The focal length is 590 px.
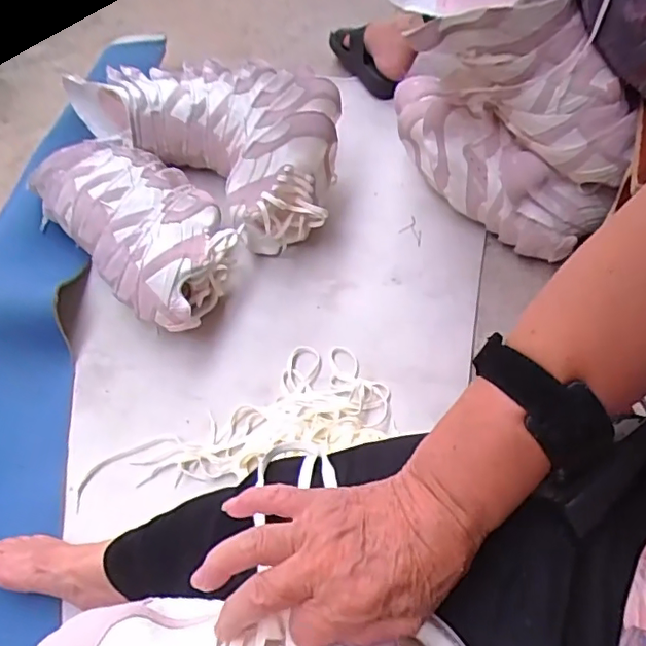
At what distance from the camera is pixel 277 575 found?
29.3 centimetres

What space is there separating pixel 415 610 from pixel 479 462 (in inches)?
3.10

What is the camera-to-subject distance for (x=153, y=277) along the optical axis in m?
0.77

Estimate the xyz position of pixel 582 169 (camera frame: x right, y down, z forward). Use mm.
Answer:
(331, -196, 751)

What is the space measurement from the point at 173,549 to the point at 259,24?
3.291 feet

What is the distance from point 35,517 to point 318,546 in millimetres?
592

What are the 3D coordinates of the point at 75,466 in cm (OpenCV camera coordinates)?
(-32.4, 18.8, 77.3)

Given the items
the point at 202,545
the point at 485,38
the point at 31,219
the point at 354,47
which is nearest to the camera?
the point at 202,545

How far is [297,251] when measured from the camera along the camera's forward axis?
0.91m

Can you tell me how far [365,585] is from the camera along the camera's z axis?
27.9 cm

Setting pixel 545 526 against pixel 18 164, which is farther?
pixel 18 164

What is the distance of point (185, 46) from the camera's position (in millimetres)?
1100

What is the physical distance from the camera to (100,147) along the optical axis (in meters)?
0.88

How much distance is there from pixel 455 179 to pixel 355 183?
17.0 centimetres

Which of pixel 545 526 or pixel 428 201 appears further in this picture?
pixel 428 201

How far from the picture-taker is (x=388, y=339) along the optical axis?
834 millimetres

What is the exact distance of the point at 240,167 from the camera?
0.82 metres

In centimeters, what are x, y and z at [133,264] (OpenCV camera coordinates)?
(-25.5, -7.8, 79.1)

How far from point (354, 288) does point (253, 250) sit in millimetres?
164

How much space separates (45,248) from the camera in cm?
87.3

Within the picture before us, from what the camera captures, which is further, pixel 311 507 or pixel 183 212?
pixel 183 212

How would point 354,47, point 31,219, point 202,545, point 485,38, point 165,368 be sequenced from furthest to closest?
point 354,47 > point 31,219 > point 165,368 > point 485,38 > point 202,545

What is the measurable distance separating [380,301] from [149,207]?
353 mm
